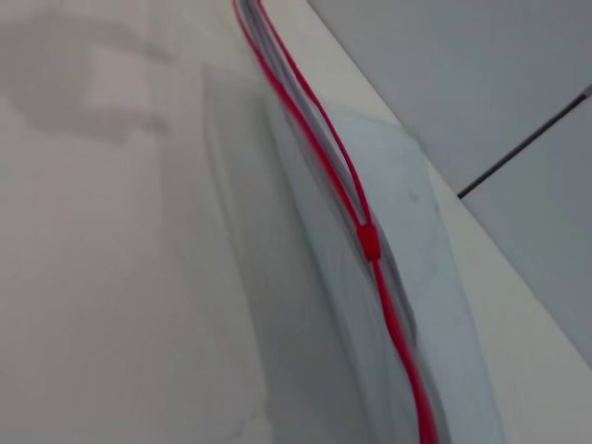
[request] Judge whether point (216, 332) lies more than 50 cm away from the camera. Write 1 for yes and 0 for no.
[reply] 0
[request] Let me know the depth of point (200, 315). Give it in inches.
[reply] 10.6 in or so.
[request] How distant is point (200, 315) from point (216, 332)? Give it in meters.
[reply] They're about 0.011 m apart.
